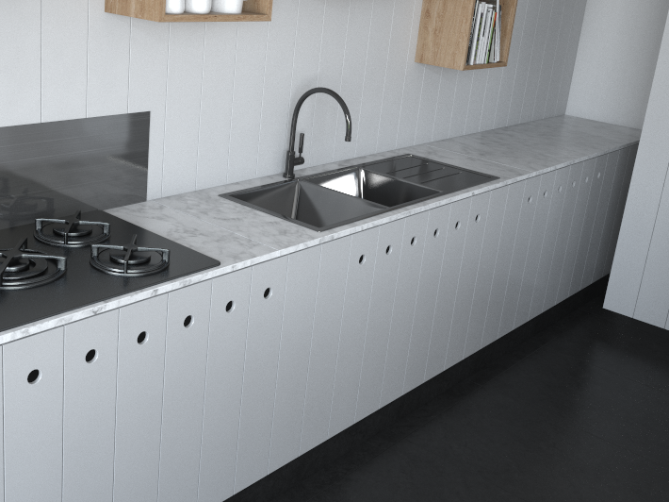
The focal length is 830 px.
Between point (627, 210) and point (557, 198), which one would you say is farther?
point (627, 210)

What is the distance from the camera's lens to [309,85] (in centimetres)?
316

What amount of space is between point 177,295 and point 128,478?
19.6 inches

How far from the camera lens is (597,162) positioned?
420cm

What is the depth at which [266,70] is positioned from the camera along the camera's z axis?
2.95 metres

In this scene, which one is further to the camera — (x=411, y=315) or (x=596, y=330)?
(x=596, y=330)

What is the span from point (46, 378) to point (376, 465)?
1.48 m

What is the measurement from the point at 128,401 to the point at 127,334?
0.19 metres

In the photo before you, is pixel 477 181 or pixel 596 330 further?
pixel 596 330

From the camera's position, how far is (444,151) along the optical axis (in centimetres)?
384

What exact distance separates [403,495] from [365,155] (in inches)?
56.6

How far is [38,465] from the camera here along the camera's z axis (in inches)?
75.0

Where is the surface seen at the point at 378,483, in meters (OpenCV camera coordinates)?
(0.15, 0.79, 2.91)

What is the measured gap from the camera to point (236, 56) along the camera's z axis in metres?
2.81

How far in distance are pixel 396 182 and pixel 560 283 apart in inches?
54.2

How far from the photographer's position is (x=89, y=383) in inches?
76.9

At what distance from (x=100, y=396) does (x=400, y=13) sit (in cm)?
219

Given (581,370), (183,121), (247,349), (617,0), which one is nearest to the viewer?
(247,349)

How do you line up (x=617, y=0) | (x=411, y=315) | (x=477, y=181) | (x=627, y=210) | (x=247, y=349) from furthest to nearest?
(x=617, y=0), (x=627, y=210), (x=477, y=181), (x=411, y=315), (x=247, y=349)

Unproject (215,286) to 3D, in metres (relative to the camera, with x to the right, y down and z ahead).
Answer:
(-0.32, 0.09, 2.21)

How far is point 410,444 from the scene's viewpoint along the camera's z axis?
316cm

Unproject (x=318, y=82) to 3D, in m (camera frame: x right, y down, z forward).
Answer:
(-0.07, -0.65, 3.20)

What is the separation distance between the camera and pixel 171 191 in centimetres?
275
